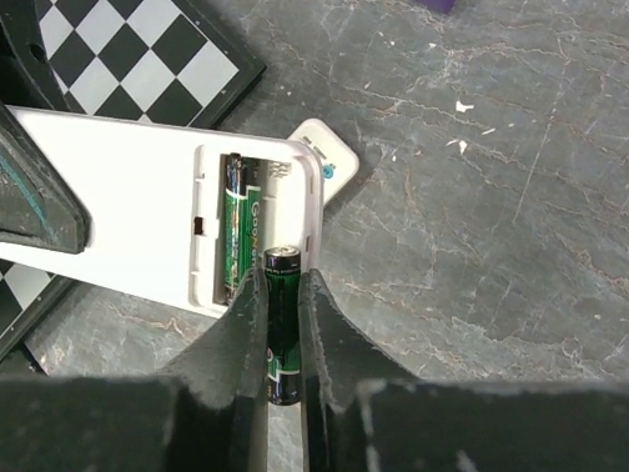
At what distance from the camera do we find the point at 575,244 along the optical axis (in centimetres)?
30.9

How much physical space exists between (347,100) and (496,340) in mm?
178

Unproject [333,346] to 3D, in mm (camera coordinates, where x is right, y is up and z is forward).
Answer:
(3, -19, 92)

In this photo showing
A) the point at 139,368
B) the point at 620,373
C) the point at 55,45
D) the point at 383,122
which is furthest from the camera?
the point at 55,45

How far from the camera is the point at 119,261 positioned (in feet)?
0.544

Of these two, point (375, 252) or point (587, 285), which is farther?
point (375, 252)

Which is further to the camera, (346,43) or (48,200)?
(346,43)

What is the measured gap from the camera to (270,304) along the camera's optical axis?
0.431ft

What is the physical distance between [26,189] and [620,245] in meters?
0.293

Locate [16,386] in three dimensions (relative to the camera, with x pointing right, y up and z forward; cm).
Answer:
(-1.9, -1.0, 3.4)

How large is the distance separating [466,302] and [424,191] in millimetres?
72

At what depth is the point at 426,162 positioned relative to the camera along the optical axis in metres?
0.340

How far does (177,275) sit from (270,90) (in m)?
0.250

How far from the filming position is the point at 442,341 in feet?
1.075

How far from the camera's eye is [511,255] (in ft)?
1.048

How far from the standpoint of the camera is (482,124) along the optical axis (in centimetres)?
33.2

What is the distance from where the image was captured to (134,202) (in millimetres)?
159

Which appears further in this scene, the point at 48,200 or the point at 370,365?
the point at 48,200

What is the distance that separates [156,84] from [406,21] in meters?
0.182

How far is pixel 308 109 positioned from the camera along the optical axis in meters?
0.370

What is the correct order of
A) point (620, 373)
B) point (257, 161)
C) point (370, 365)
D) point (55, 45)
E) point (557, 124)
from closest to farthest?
point (370, 365)
point (257, 161)
point (620, 373)
point (557, 124)
point (55, 45)

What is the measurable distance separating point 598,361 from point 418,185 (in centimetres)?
14.0

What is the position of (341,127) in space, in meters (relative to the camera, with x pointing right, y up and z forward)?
(0.018, 0.072, 0.361)
